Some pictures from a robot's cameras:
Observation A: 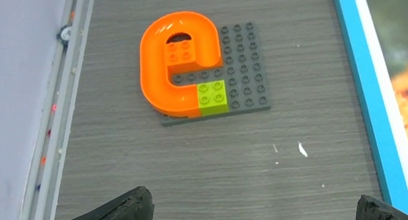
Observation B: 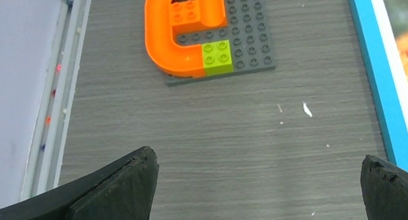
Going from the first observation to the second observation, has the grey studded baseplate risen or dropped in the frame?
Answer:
Risen
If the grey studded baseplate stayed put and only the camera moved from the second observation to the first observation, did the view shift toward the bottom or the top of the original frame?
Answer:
The top
